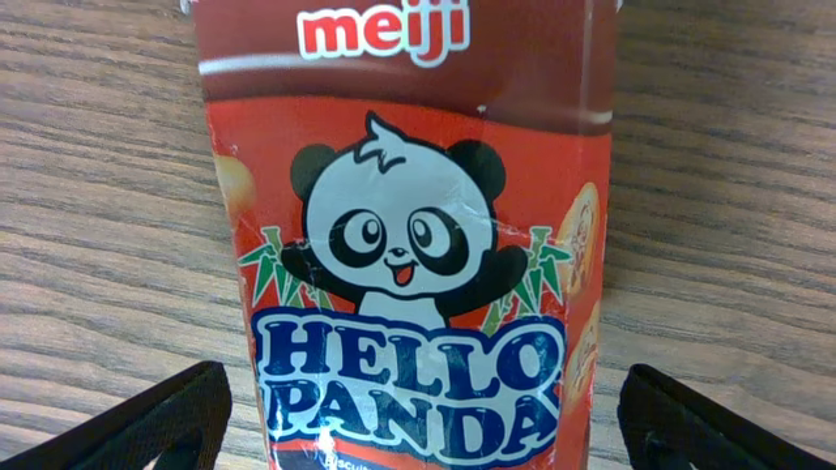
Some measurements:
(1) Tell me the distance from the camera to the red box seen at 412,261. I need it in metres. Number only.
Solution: 0.066
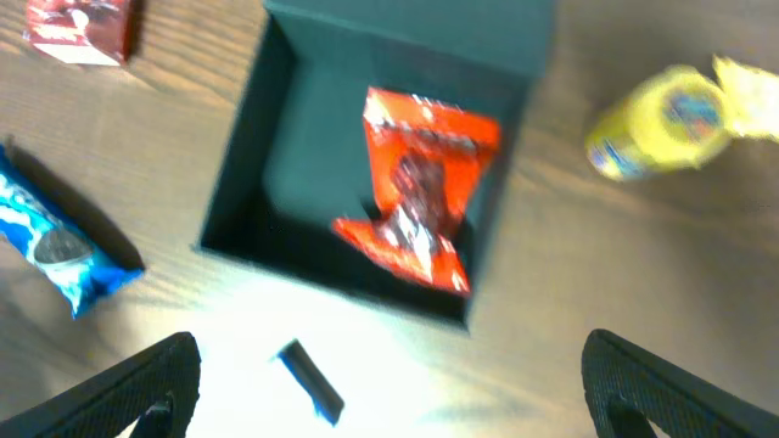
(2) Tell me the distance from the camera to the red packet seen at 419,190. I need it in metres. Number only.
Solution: 0.292
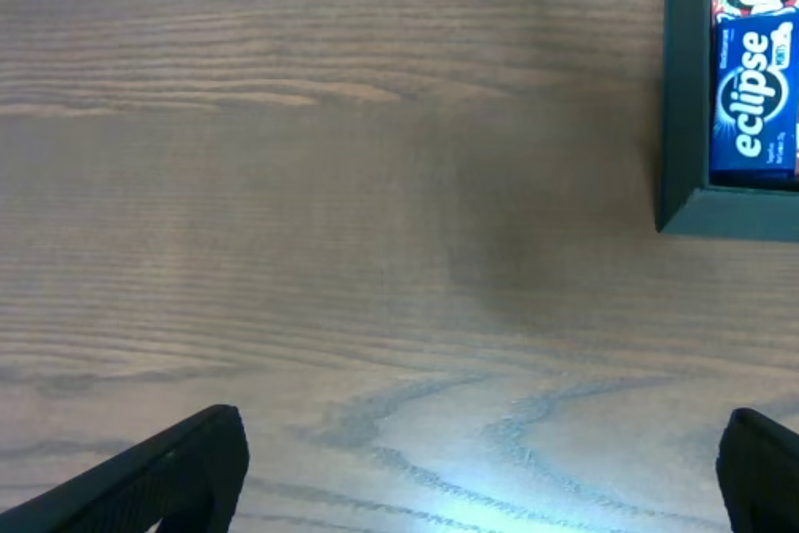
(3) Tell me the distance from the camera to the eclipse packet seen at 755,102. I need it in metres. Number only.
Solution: 0.244
